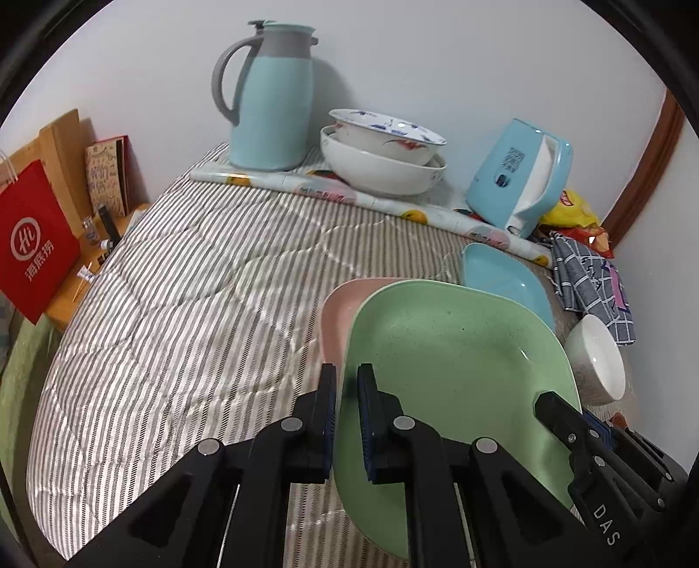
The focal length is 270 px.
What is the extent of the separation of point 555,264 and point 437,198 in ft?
0.800

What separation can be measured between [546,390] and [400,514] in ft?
0.384

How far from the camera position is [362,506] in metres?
0.090

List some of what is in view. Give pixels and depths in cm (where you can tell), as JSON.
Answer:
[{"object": "white bowl", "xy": [599, 358]}, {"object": "blue kettle", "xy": [519, 174], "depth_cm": 32.2}, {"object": "pink plate", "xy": [338, 306], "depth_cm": 22.3}, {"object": "blue plate", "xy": [506, 279], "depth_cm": 31.9}, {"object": "green plate", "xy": [454, 375], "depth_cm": 14.8}, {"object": "red paper bag", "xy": [32, 244]}]

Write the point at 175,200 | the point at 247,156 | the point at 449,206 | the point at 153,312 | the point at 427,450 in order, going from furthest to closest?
the point at 449,206, the point at 247,156, the point at 175,200, the point at 153,312, the point at 427,450

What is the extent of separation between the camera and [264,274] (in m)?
0.255

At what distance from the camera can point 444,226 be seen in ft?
1.157

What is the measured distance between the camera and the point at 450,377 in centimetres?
14.7

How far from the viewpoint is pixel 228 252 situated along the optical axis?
264 millimetres

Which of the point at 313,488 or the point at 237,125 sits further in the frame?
the point at 237,125

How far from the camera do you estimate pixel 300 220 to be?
12.37 inches

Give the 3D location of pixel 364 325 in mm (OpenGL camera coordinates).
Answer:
(10, -11, -142)

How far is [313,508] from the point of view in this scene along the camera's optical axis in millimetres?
145

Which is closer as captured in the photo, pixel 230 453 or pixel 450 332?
pixel 230 453

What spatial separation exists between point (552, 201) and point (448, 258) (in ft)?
0.625

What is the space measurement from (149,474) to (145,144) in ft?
2.184

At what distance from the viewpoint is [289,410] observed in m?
0.186

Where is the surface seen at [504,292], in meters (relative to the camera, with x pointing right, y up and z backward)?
(0.209, 0.016, -0.308)
